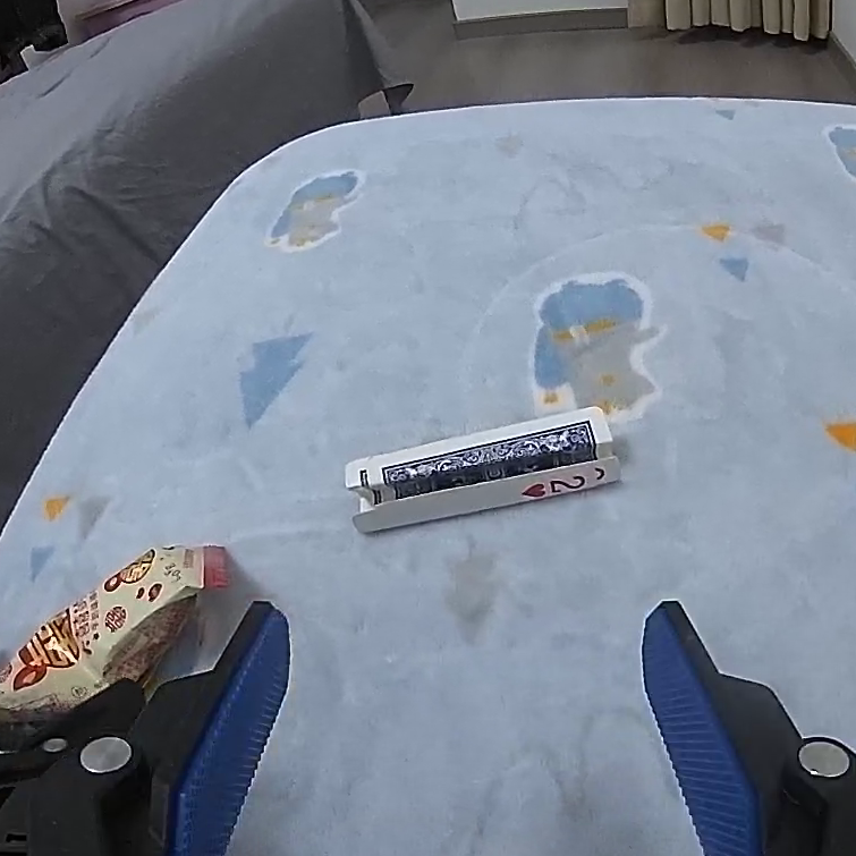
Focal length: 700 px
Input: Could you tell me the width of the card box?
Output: 2.8 centimeters
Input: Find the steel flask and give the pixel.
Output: not in the image
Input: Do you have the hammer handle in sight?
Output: nope
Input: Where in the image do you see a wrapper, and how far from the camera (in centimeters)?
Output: [100, 627], 21.7 centimeters
